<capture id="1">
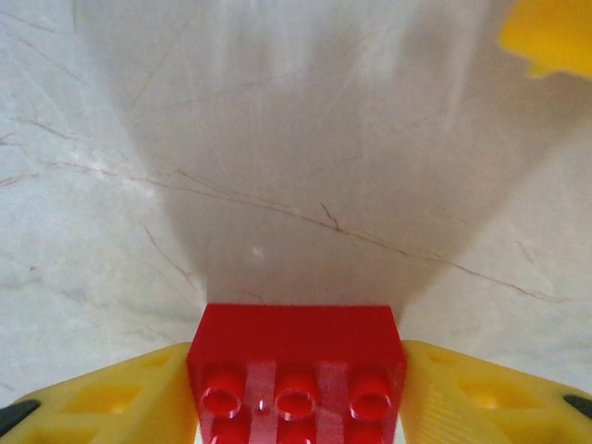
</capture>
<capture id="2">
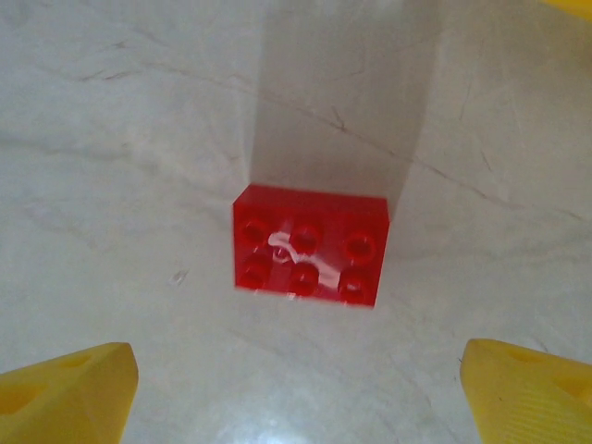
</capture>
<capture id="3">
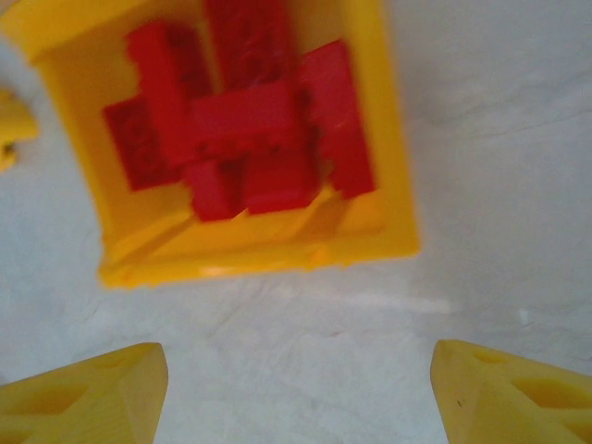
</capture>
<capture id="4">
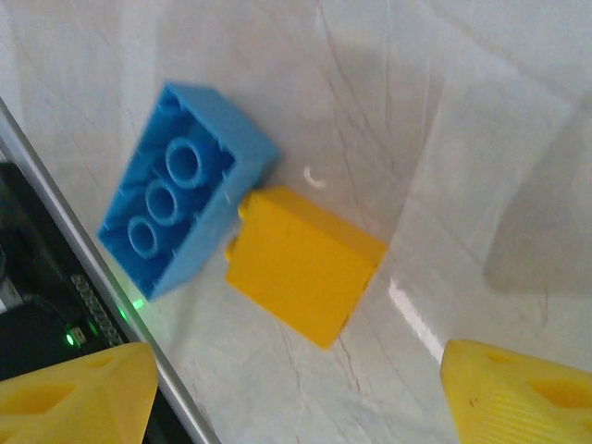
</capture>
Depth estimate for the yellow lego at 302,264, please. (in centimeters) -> 9.8 cm
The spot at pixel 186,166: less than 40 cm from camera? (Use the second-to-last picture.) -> yes
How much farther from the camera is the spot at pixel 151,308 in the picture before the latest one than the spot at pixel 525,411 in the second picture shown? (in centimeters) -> 20.2 cm
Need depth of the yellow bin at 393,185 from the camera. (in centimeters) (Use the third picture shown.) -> 11.2 cm
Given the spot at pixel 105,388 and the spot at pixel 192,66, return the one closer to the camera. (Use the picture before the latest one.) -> the spot at pixel 105,388
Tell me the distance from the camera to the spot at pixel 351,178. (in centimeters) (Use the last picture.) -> 10.3 cm
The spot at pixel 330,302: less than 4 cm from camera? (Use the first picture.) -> no
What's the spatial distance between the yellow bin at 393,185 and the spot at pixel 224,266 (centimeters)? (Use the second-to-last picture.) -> 7.1 cm
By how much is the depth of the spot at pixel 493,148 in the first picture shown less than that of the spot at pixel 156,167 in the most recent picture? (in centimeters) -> 3.7 cm
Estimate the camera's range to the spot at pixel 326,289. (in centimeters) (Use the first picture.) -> 9.2 cm
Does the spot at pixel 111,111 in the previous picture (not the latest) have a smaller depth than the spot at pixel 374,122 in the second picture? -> no
